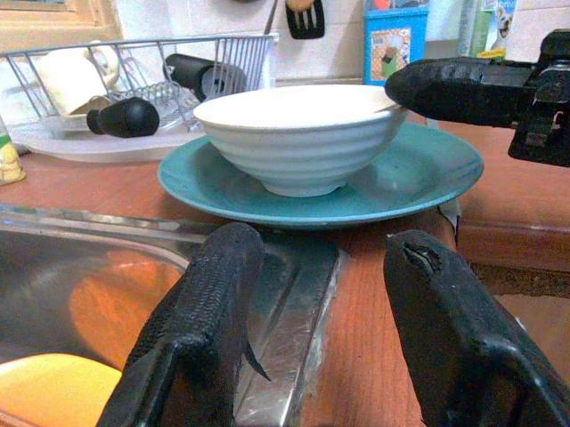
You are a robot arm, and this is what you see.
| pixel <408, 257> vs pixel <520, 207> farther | pixel <520, 207> |
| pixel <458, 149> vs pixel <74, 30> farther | pixel <74, 30> |
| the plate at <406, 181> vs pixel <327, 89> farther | pixel <327, 89> |
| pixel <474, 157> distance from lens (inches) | 9.8 |
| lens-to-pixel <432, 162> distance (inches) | 11.0 |
